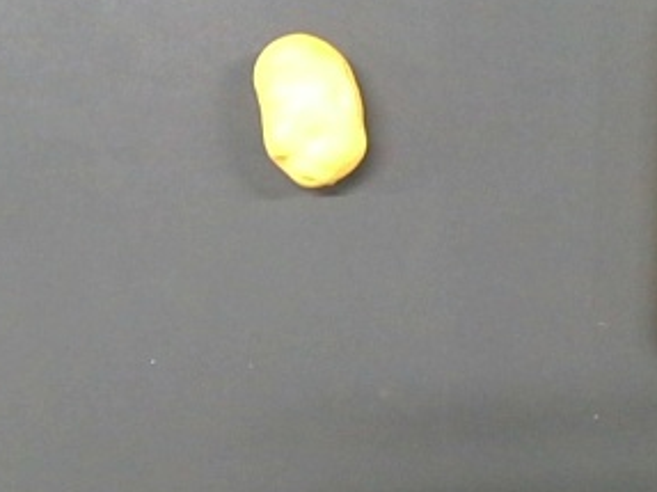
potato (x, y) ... (x=312, y=110)
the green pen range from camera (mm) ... Not in view.
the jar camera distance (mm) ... Jar not visible.
